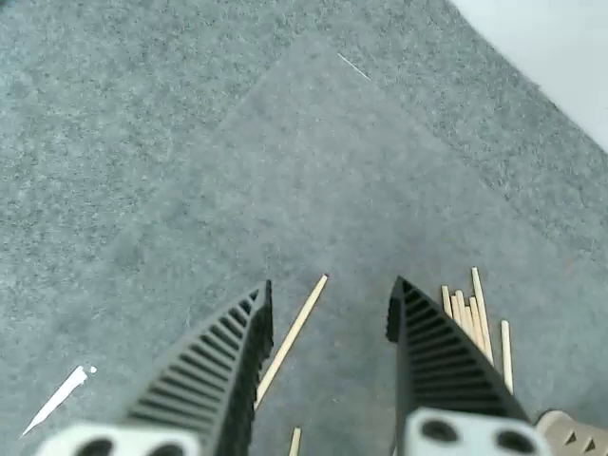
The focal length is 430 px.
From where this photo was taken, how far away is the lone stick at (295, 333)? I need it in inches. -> 12.3in or so.
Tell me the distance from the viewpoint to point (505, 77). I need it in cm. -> Estimated at 39.4cm.
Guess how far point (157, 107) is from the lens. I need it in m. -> 0.311m, roughly.
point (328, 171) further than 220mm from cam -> Yes.
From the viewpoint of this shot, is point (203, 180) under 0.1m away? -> No.
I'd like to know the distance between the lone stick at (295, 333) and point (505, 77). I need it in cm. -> Around 29.9cm.
